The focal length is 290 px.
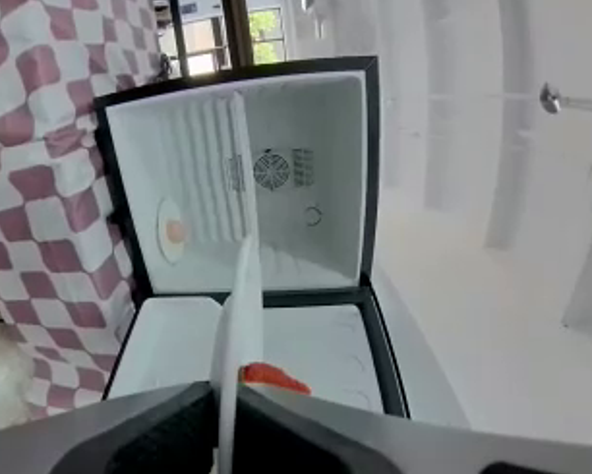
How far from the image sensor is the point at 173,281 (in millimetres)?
581

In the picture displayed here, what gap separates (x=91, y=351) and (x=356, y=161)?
628mm

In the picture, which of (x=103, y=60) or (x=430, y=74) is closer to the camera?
(x=103, y=60)

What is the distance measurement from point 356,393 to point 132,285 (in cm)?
46.2

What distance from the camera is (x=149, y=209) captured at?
20.77 inches

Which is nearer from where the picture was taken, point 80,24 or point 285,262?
point 80,24

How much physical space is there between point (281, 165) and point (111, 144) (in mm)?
366

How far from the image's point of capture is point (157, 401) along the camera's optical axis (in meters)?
0.077

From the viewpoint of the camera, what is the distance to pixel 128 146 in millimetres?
445

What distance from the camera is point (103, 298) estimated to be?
0.428 meters

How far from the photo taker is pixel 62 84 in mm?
325

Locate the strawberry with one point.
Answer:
(271,378)

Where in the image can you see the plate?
(235, 331)

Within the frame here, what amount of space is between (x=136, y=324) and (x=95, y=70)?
473mm

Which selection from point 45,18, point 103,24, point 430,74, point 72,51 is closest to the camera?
point 45,18

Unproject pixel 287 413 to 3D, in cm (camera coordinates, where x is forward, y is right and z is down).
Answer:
(8.0, -0.1, 5.2)

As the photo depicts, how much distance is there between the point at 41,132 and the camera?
0.993 feet

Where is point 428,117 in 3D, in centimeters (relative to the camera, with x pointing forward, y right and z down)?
(337.5, 161.6, -140.1)

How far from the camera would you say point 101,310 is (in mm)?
432
